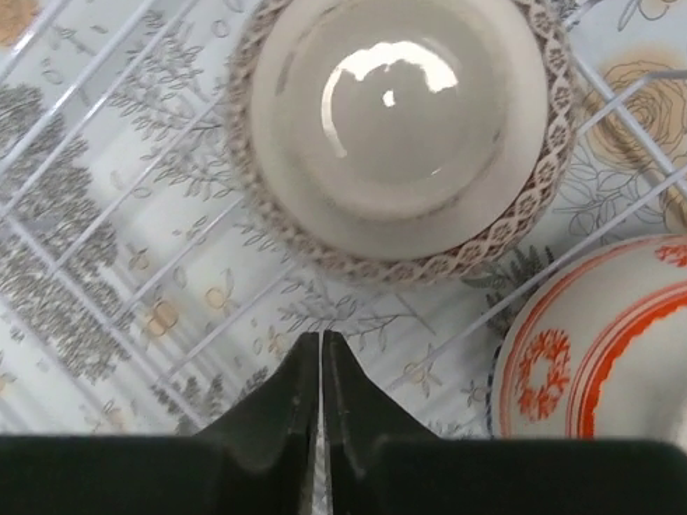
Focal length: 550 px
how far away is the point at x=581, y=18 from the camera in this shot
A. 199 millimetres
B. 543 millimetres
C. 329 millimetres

A.

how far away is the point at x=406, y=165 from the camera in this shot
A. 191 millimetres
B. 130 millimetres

B.

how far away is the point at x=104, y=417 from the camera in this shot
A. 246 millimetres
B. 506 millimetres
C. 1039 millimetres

A.

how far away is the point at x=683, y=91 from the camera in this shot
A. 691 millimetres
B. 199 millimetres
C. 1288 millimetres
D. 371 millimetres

B.

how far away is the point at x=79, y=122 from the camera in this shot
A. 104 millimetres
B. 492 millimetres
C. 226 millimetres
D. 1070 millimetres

C.

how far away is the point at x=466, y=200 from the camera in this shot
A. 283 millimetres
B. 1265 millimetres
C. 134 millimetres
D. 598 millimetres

C.

